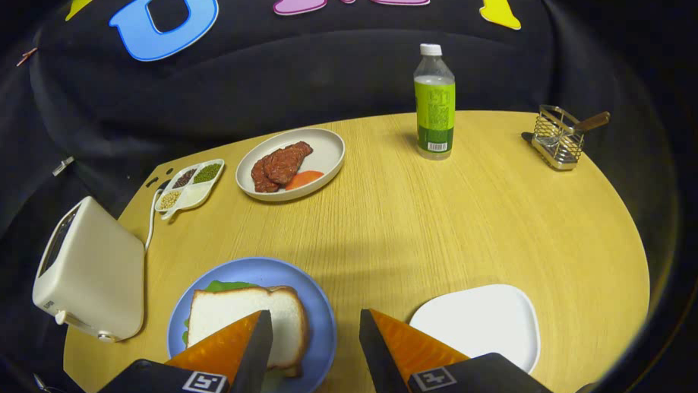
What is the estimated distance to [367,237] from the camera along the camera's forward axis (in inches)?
11.75

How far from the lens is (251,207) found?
1.247ft

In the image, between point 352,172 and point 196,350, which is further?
point 352,172

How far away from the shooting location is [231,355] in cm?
8.0

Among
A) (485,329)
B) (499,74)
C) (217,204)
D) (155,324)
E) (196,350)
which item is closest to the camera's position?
(196,350)

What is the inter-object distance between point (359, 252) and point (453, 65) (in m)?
0.567

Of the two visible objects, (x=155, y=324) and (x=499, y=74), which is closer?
(x=155, y=324)

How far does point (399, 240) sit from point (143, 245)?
0.446 m

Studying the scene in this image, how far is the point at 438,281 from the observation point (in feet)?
0.773

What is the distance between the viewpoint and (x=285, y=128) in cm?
61.7

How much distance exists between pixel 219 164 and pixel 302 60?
1.086 ft

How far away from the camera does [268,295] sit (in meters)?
0.215

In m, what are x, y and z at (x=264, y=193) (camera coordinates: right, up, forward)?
(-0.128, 0.007, 0.365)

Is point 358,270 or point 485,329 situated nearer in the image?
point 485,329

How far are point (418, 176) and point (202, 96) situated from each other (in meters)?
0.566

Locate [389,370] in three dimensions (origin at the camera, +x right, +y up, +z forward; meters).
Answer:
(0.020, -0.083, 0.080)

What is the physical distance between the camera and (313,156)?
451 millimetres

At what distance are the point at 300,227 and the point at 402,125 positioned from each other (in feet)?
1.114

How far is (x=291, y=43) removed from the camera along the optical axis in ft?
1.467

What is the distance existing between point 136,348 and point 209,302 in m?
0.186

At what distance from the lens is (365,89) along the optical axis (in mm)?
552

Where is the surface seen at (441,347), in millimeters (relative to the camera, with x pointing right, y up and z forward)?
(47, -79, 91)

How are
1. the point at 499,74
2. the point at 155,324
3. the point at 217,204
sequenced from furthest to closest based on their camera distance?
the point at 499,74 > the point at 217,204 > the point at 155,324
